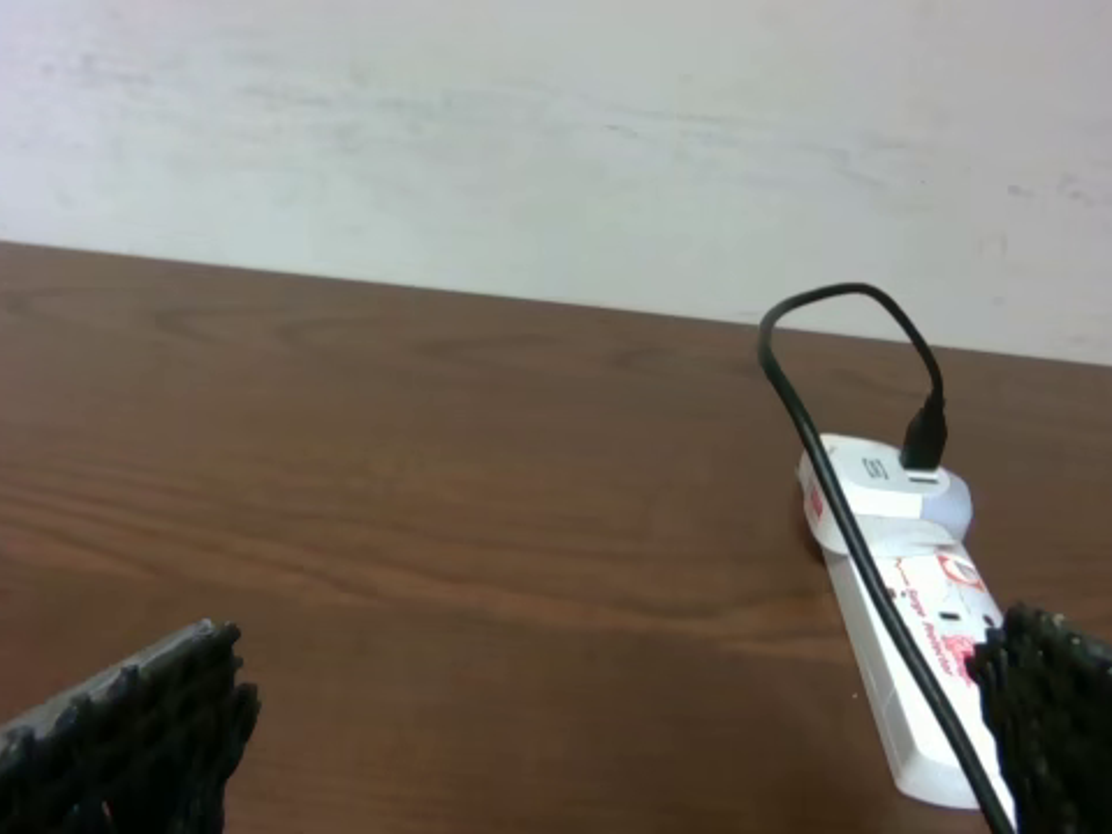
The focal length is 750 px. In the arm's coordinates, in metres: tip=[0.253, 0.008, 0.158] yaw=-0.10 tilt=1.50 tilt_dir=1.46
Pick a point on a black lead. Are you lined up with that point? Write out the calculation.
Black lead: at (925, 429)
Spot straight below the gripper: below the picture
Error right in the picture ≈ 0.159 m
Error up in the picture ≈ 0.234 m
Picture right, in the arm's axes = (cos(yaw), sin(yaw)) = (cos(-0.10), sin(-0.10)) = (0.995, -0.100)
Picture up, in the arm's axes = (-sin(yaw), cos(yaw)) = (0.100, 0.995)
Move = error right × picture right + error up × picture up = 0.159 × (0.995, -0.100) + 0.234 × (0.100, 0.995) = (0.182, 0.217) m
Goal = tip + move = (0.253, 0.008) + (0.182, 0.217) = (0.435, 0.225) m
Distance to move = √(0.182² + 0.217²) = 0.283 m
Lined up (within 0.02 m)? 0.283 ≥ 0.02, so no
